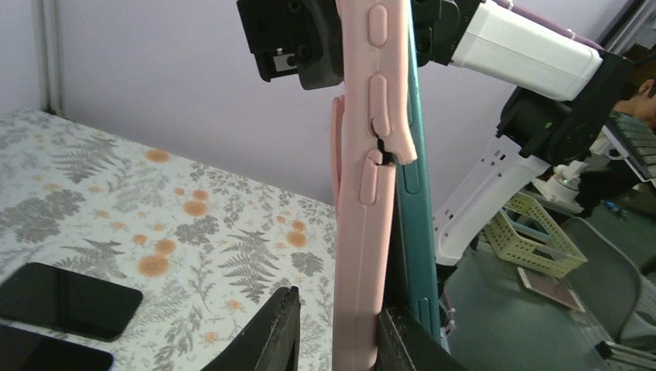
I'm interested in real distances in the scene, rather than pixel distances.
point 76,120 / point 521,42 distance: 34.0 in.
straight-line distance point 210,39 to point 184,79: 4.0 in.
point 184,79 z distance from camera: 27.3 in.
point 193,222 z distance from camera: 22.9 in.
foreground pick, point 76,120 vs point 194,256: Point 194,256.
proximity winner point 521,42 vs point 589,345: Point 521,42.
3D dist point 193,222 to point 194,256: 3.0 in.
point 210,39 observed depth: 25.7 in.
